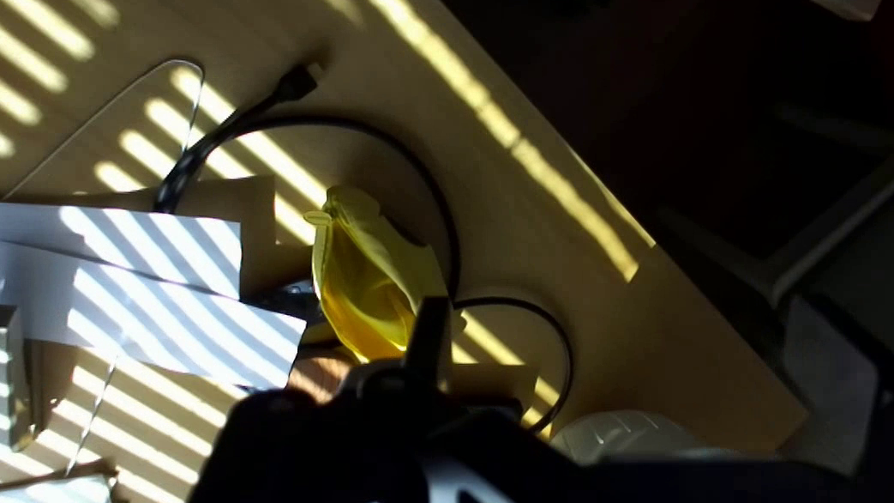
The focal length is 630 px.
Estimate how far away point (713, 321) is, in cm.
67.5
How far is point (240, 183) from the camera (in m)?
0.497
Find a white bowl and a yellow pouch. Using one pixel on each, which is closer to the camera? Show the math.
White bowl: pixel (617, 433), depth ≈ 57.6 cm
Yellow pouch: pixel (363, 279), depth ≈ 50.8 cm
Compare the depths: 50.8 < 57.6
Closer to the camera: yellow pouch
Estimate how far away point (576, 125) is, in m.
1.375
